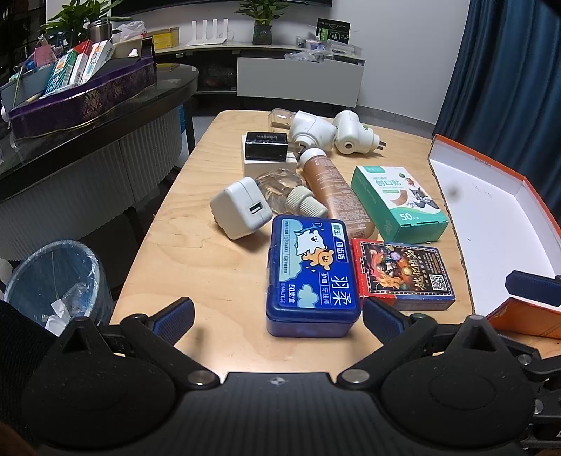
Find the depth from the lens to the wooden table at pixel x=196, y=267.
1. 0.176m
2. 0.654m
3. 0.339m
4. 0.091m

1

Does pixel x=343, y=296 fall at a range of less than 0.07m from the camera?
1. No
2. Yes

1

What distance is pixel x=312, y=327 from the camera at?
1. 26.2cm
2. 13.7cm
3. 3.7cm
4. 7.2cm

2

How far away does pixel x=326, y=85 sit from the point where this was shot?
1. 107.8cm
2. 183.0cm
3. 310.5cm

1

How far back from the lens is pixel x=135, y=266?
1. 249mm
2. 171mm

2

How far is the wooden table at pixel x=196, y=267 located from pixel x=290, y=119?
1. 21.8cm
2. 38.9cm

1

